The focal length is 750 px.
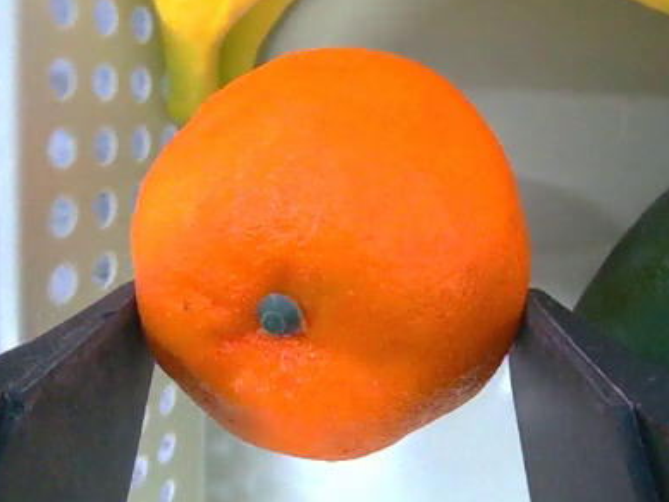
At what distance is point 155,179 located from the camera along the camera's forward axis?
12.7 centimetres

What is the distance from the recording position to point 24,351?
0.352 ft

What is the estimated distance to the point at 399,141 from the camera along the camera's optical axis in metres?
0.116

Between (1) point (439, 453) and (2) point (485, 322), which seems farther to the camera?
(1) point (439, 453)

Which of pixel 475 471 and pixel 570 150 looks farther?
pixel 475 471

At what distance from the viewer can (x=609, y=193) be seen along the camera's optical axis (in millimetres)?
200

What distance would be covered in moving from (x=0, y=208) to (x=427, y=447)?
139 millimetres

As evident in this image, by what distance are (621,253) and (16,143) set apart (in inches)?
5.29

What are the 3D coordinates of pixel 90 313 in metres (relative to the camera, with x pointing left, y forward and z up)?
(0.041, 0.127, -0.010)

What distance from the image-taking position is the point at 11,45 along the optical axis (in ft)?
0.476

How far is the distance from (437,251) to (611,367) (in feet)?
0.099

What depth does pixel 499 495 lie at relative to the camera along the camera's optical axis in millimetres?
224

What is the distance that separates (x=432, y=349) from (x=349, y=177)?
30 mm

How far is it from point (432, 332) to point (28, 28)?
10.0 centimetres

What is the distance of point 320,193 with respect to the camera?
0.368ft

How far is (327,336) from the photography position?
11.6 centimetres

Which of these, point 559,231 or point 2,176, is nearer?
point 2,176

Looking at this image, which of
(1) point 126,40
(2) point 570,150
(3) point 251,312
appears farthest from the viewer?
(2) point 570,150

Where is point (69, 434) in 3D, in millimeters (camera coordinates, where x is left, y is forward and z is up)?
(36, 104, -25)

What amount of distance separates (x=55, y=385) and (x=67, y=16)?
0.092 meters

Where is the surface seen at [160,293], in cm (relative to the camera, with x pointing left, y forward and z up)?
(2.8, 12.3, -0.7)

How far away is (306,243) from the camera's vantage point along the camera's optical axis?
112mm

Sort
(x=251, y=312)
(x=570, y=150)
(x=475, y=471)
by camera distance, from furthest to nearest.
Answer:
(x=475, y=471), (x=570, y=150), (x=251, y=312)
